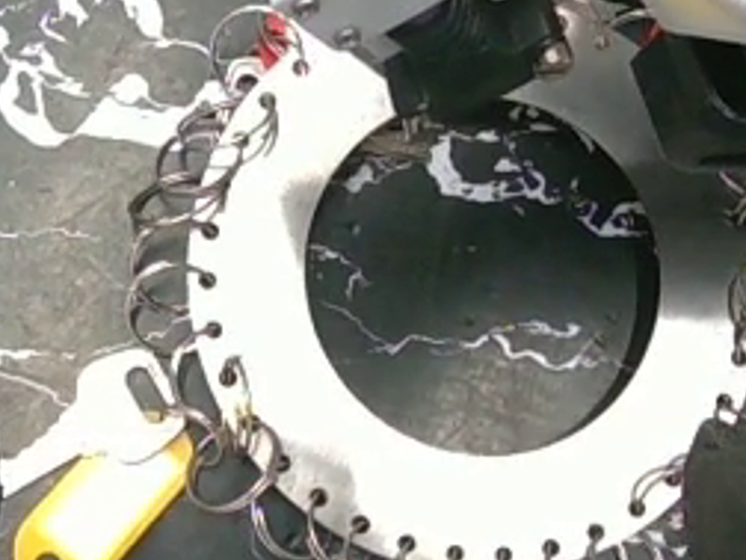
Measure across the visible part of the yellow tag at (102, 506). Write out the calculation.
True size: about 2.1 cm
Edge pixels: (68, 475), (138, 538)
Size in pixels = sqrt((138 - 68)^2 + (538 - 475)^2) = 94 px
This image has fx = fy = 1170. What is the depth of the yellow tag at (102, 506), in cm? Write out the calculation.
Depth = focal length * true size / size in pixels = 1170 * 2.1 / 94 = 26.1 cm
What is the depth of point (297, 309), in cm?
27.4
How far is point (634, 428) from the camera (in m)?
0.279
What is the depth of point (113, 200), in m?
0.275
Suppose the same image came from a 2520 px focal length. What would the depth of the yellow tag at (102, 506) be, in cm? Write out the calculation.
Depth = focal length * true size / size in pixels = 2520 * 2.1 / 94 = 56.3 cm
